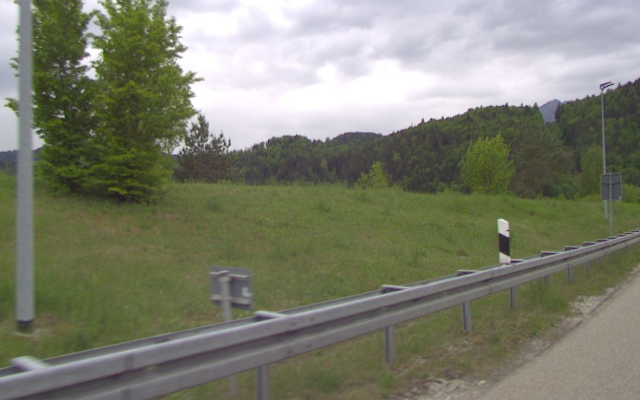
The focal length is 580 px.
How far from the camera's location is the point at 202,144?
2971 cm

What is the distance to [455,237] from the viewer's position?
19.5 meters

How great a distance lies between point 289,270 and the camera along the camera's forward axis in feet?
37.0

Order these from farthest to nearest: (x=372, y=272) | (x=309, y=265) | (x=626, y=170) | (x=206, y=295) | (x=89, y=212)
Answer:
1. (x=626, y=170)
2. (x=89, y=212)
3. (x=309, y=265)
4. (x=372, y=272)
5. (x=206, y=295)

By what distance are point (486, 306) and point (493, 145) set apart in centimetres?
4937

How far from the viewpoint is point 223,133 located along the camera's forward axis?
30715 mm

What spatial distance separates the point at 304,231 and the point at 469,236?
670cm

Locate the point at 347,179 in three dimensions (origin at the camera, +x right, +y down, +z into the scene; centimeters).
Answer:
(129, -98, 2879)

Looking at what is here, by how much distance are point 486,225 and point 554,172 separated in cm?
4076

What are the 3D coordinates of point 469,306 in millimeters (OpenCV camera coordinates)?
(2496, 1738, 10304)

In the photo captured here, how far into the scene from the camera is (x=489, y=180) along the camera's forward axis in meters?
58.5

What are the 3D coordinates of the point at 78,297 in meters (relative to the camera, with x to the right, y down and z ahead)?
(-3.07, 1.19, 7.12)

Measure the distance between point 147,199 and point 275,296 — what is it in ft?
23.6

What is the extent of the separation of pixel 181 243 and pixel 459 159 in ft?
164

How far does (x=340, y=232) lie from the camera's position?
49.8 ft

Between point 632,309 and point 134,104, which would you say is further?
point 134,104

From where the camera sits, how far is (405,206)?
24.5 m

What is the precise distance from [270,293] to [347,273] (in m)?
3.03

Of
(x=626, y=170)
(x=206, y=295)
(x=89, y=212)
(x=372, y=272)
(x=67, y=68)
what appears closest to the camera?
(x=206, y=295)

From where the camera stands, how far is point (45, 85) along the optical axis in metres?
13.6

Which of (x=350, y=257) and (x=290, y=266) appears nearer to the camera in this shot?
(x=290, y=266)

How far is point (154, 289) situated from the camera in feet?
28.0

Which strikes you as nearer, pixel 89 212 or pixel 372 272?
pixel 372 272
